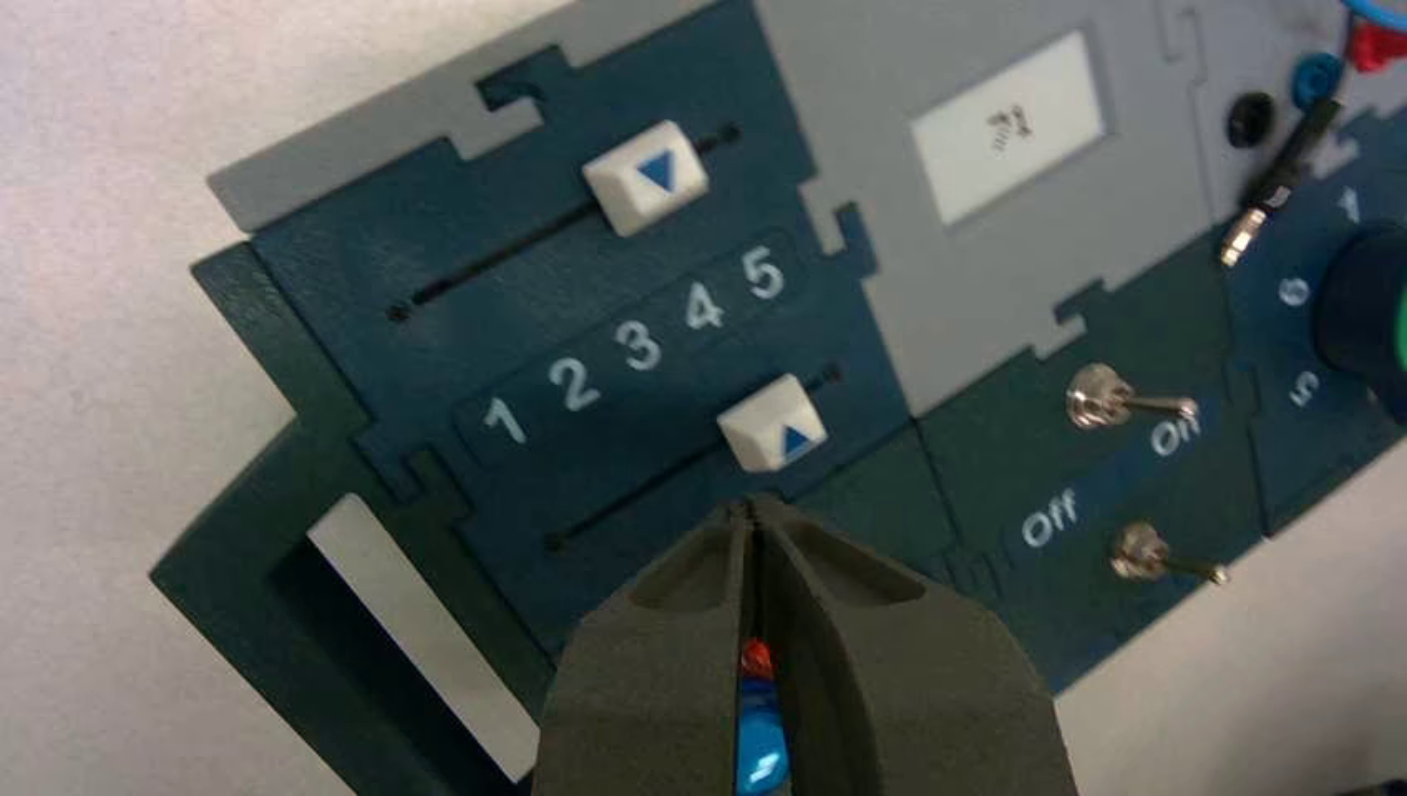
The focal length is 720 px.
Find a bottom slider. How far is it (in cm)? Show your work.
Location: (774, 423)
Opposite edges: (733, 450), (812, 405)
Span in pixels = √((812 - 733)² + (450 - 405)²) = 91 px
True span ≈ 1.9 cm
Depth = focal length · true span / span in pixels = 720 · 1.9 / 91 = 15.0 cm
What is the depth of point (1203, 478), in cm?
21.1
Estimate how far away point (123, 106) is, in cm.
17.8
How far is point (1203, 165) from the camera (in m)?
0.181
